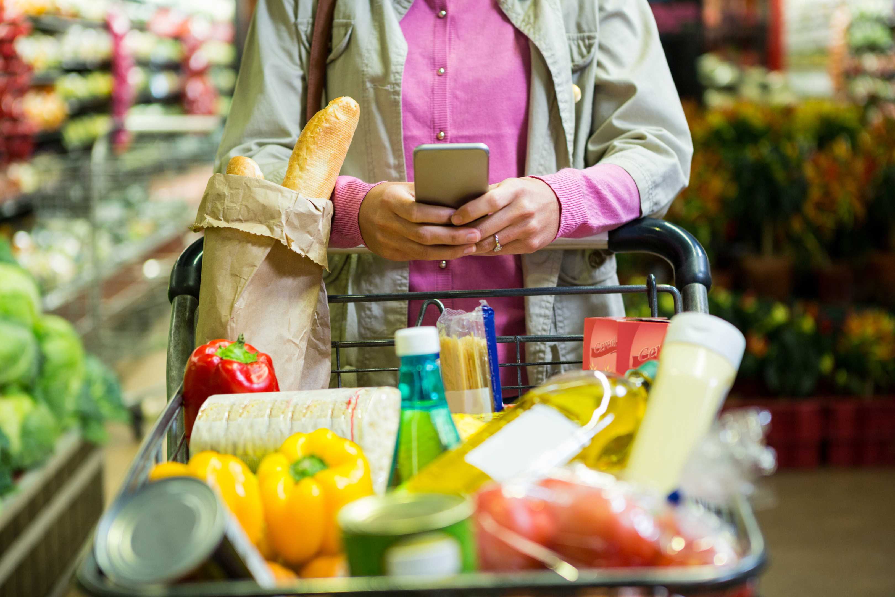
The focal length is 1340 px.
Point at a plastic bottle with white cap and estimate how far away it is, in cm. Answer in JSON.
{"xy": [684, 397], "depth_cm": 110.7}
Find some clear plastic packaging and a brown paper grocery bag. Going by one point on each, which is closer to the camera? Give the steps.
Clear plastic packaging: at (593, 526), depth ≈ 97.4 cm
Brown paper grocery bag: at (267, 275), depth ≈ 143.9 cm
Compare the depths: 97.4 < 143.9
Closer: clear plastic packaging
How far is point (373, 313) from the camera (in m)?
1.80
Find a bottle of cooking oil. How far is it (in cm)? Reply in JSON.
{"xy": [548, 432], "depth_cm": 114.3}
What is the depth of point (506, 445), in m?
1.14
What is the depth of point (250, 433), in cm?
122.9
